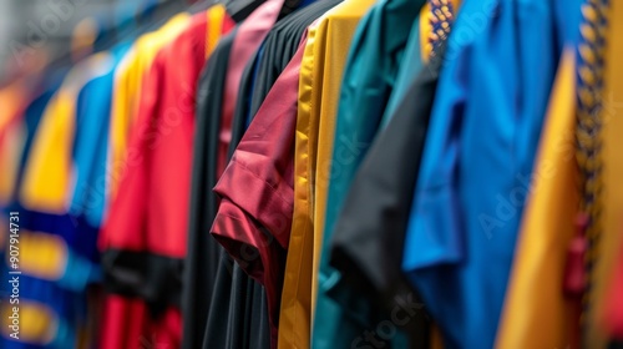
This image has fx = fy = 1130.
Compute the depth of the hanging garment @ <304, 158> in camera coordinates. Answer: Its depth is about 2.48 meters.
